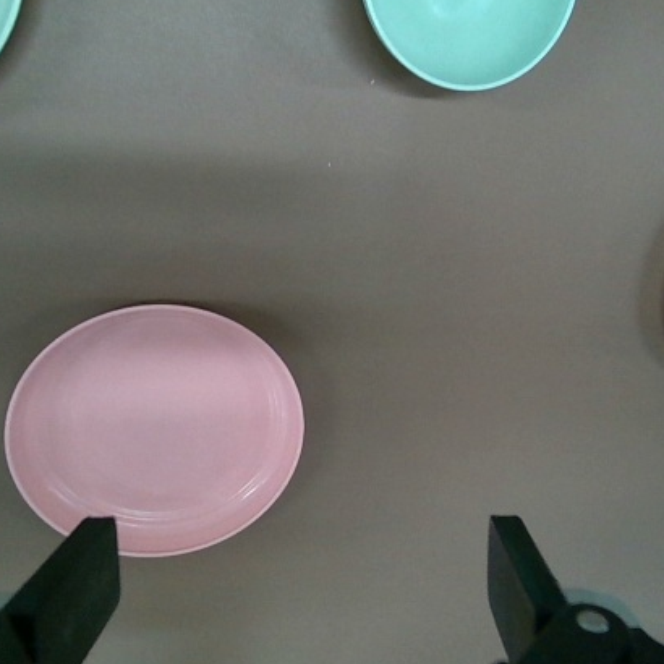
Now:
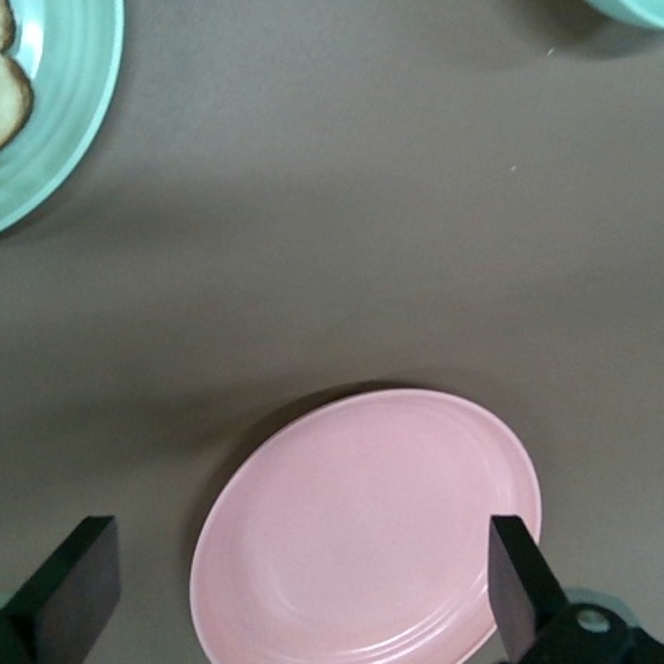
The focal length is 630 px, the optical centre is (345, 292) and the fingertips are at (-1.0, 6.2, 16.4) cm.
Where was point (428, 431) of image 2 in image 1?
[226, 352]
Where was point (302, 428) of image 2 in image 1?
[119, 318]
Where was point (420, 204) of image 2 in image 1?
[249, 175]
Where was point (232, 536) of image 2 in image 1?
[50, 389]
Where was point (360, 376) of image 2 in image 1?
[176, 294]
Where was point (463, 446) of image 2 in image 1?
[254, 372]
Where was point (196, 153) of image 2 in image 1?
[75, 96]
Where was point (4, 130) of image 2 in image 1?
out of view
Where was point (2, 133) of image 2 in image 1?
out of view
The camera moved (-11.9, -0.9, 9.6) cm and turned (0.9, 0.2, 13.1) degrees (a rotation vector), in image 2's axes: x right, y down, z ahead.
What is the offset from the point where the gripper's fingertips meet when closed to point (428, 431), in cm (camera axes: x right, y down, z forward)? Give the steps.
In image 1: (226, 352)
Lens distortion: small
Without the rotation = (226, 352) rotated by (-0.9, -0.2, -13.1) degrees = (241, 388)
Shift in x = 241 - 428 = -187 px
Pixels from centre = 241 - 345 = -104 px
Depth = (focal length · move right - pixels from centre · move ahead) / shift = (630 · (-11.9) - (-104) · 9.6) / (-187) = (-7497 - (-998.4)) / (-187) = -6498.6 / (-187) = 34.8 cm
Right of the camera = (x - centre x) · depth / focal length = (428 - 345) · 34.8 / 630 = 4.6 cm
Down from the camera = (y - centre y) · depth / focal length = (431 - 292) · 34.8 / 630 = 7.7 cm
From the fingertips = (right, down, depth) - fingertips = (4.6, 7.7, 34.8) - (-1.0, 6.2, 16.4) = (5.6, 1.5, 18.4) cm
Between the fingers? no
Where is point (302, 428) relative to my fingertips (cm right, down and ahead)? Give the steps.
In image 1: (119, 318)
Lens distortion: small
Without the rotation = (119, 318) rotated by (-0.9, -0.2, -13.1) degrees = (129, 379)
Shift in x = 129 - 302 = -173 px
Pixels from centre = 129 - 345 = -216 px
Depth = (focal length · move right - pixels from centre · move ahead) / shift = (630 · (-11.9) - (-216) · 9.6) / (-173) = (-7497 - (-2073.6)) / (-173) = -5423.4 / (-173) = 31.3 cm
Right of the camera = (x - centre x) · depth / focal length = (302 - 345) · 31.3 / 630 = -2.1 cm
Down from the camera = (y - centre y) · depth / focal length = (428 - 292) · 31.3 / 630 = 6.8 cm
From the fingertips = (right, down, depth) - fingertips = (-2.1, 6.8, 31.3) - (-1.0, 6.2, 16.4) = (-1.1, 0.6, 14.9) cm
Between the fingers? no
